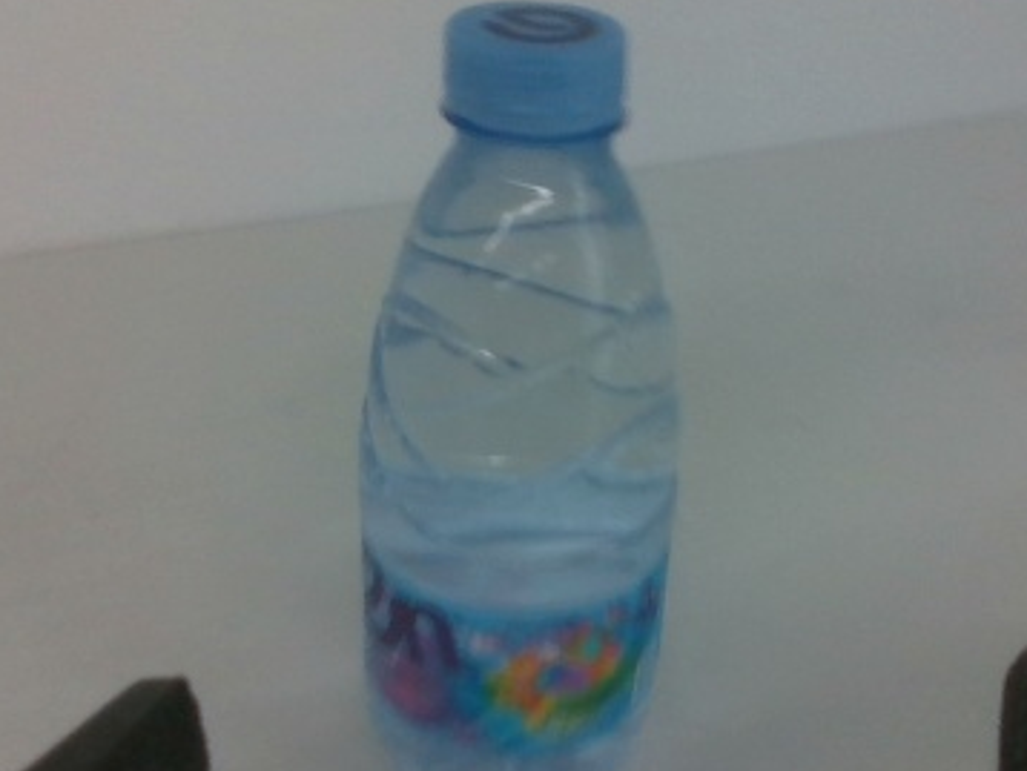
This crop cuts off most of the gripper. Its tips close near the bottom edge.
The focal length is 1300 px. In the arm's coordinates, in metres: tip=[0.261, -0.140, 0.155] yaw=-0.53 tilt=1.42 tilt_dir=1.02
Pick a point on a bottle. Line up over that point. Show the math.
Bottle: pixel (520, 399)
Where the gripper would land: below the image
Error right in the image ≈ -0.009 m
Error up in the image ≈ 0.121 m
Image right, in the arm's axes = (cos(yaw), sin(yaw)) = (cos(-0.53), sin(-0.53)) = (0.863, -0.506)
Image up, in the arm's axes = (-sin(yaw), cos(yaw)) = (0.506, 0.863)
Move = error right · image right + error up · image up = -0.009 · (0.863, -0.506) + 0.121 · (0.506, 0.863) = (0.053, 0.109) m
Target = tip + move = (0.261, -0.140) + (0.053, 0.109) = (0.314, -0.031) m
Length of the move = √(0.053² + 0.109²) = 0.121 m
Lined up before the move (within 0.02 m)? 0.121 ≥ 0.02, so no
